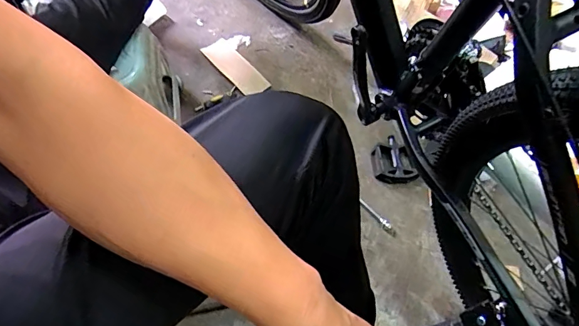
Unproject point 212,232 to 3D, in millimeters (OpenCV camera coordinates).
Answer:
(-48, 44, 260)

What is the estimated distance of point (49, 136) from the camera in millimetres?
237

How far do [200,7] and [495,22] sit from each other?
2.527ft

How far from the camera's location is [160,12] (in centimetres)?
108.9

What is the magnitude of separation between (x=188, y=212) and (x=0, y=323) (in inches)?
5.84

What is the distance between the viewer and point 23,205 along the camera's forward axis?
44.8 cm

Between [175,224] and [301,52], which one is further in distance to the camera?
[301,52]

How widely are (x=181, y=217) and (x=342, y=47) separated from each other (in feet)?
3.118

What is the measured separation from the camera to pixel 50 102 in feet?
0.782

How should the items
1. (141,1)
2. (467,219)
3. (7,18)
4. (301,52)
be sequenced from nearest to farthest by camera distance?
(7,18)
(467,219)
(141,1)
(301,52)

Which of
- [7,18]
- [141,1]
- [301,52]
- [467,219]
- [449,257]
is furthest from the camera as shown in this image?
[301,52]

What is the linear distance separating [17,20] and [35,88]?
0.041m

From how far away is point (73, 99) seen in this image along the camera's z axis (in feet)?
0.804

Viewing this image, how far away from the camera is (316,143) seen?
336 millimetres

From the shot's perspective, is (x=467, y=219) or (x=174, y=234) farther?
(x=467, y=219)

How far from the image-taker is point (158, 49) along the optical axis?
0.812 meters

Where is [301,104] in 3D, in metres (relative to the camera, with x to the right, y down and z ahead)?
(0.011, -0.051, 0.359)

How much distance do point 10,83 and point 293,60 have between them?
2.939 ft

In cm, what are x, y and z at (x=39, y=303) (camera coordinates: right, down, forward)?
(-16.7, 9.3, 27.7)

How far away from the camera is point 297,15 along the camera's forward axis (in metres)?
1.055

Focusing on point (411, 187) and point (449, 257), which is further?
point (411, 187)

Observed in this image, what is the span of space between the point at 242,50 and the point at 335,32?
10.02 inches

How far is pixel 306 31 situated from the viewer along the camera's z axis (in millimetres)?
1108
